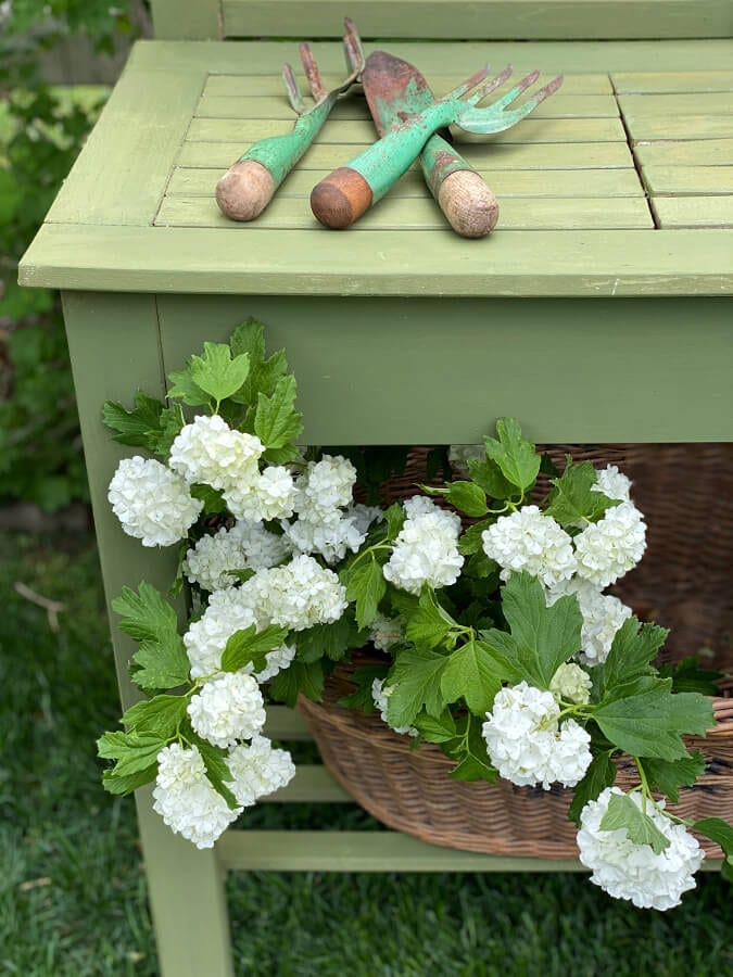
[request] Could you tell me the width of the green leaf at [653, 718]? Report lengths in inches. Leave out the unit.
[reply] 2.3
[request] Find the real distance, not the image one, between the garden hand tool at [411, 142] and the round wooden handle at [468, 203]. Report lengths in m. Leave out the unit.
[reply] 0.111
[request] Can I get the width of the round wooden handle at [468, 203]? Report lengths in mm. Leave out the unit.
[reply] 37
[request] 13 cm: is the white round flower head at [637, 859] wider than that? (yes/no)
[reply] no
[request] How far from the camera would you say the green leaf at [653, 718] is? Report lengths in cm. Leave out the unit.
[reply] 133.2
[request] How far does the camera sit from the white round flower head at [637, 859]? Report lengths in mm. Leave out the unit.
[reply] 1357
